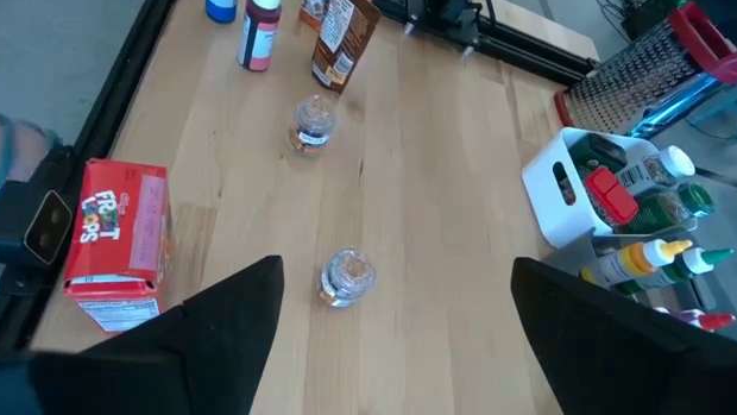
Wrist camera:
Question: For this photo, is the spot at (x=270, y=16) or the spot at (x=578, y=132) closer to the camera?
Answer: spot at (x=270, y=16)

Question: Pick the nearer of the spot at (x=699, y=312) and the spot at (x=132, y=169).
Answer: spot at (x=132, y=169)

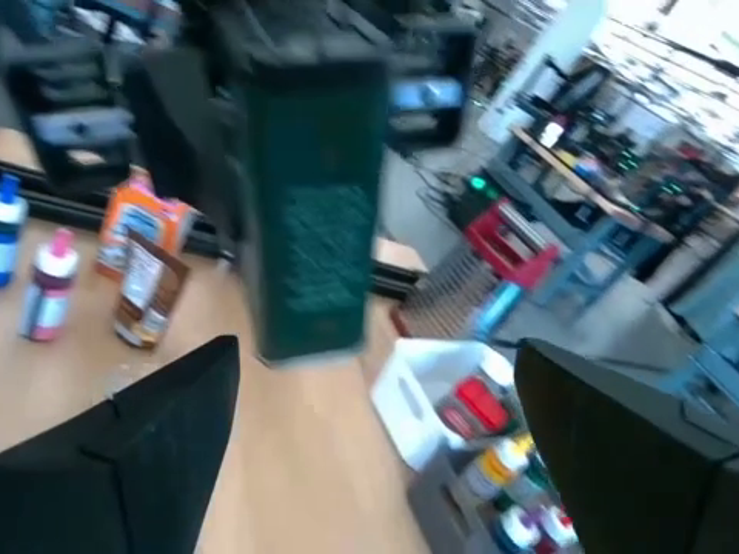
Question: For this photo, is the spot at (x=555, y=159) or the spot at (x=290, y=399) closer to the camera?
Answer: spot at (x=290, y=399)

Question: Pick the nearer of the spot at (x=684, y=430) and the spot at (x=99, y=183).
Answer: spot at (x=684, y=430)

